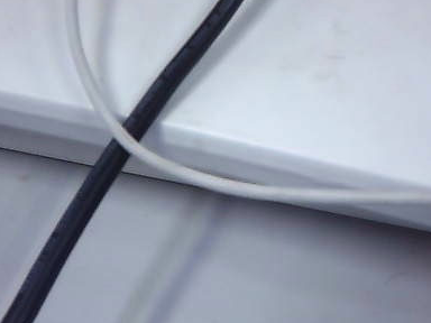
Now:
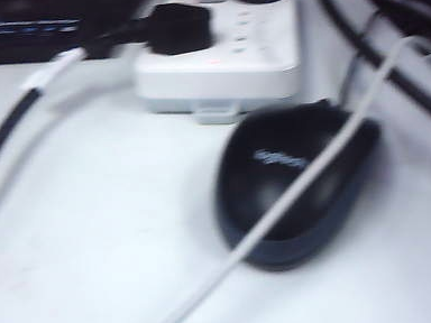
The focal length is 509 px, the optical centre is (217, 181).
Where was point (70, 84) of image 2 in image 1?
out of view
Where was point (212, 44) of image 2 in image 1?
out of view
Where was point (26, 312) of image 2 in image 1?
[340, 108]
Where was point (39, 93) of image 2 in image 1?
out of view
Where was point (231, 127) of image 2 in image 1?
out of view
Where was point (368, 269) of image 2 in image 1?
out of view
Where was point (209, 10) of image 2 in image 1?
out of view
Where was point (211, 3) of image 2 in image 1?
out of view
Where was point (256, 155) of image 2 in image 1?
out of view
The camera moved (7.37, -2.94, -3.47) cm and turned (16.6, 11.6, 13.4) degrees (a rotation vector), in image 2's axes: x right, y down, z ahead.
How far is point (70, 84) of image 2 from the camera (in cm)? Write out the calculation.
In image 1: out of view, so can't triangulate
Depth by eye: about 32.8 cm
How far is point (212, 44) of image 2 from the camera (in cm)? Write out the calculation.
In image 1: out of view, so can't triangulate
Depth by eye: about 30.1 cm
